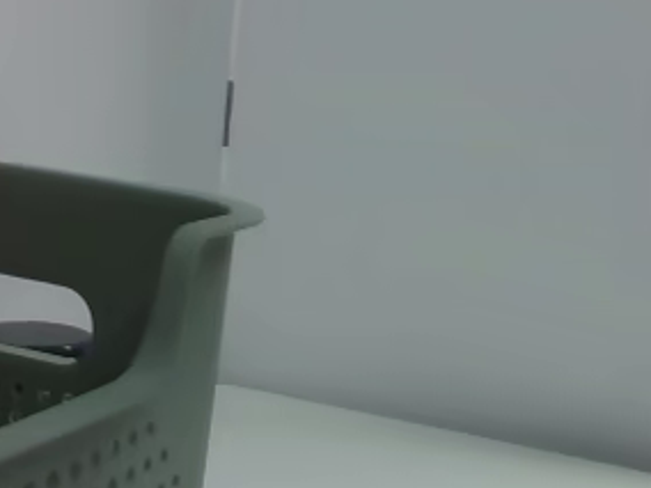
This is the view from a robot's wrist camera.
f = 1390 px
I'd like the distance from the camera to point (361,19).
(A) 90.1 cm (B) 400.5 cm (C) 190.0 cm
A
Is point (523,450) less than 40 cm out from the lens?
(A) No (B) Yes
A
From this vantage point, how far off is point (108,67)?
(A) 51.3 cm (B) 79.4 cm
B
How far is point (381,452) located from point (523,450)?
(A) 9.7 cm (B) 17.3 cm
A
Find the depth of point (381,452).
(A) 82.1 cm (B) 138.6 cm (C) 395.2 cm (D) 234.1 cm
A
